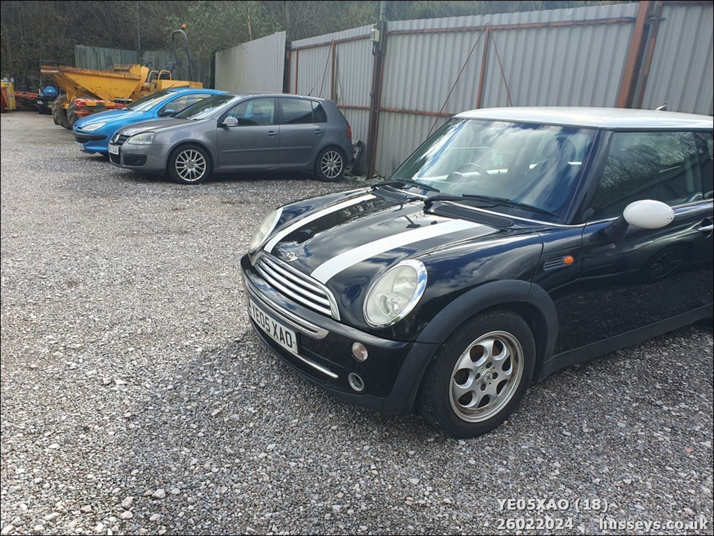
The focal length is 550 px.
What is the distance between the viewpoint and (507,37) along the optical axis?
757 cm

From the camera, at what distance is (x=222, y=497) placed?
7.69 feet

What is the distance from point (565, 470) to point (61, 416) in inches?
99.9

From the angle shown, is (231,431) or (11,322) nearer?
(231,431)

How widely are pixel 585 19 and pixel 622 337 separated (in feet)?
16.4

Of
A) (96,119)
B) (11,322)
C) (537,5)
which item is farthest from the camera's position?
(537,5)

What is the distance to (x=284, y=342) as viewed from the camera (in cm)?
279

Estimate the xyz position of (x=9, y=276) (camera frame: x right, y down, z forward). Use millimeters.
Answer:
(-3008, 77, 4793)

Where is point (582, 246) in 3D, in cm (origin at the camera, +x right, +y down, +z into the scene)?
(115, -11, 282)

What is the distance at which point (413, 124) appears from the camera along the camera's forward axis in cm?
922

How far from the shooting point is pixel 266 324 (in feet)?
9.61

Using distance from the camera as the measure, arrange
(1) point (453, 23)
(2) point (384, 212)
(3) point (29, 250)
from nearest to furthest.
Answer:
(2) point (384, 212), (3) point (29, 250), (1) point (453, 23)

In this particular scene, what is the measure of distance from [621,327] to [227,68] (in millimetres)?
19752

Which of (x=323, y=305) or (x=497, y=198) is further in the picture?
(x=497, y=198)

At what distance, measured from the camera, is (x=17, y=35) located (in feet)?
102

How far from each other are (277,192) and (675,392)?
6.69 meters

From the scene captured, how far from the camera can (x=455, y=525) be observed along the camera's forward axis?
2232 mm

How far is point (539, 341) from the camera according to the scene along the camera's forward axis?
111 inches

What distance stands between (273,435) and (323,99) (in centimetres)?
805

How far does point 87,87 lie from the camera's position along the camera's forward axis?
16.5 metres

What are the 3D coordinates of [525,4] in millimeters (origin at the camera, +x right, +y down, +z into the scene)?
(8006, -12516, 26312)

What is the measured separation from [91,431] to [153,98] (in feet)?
33.4
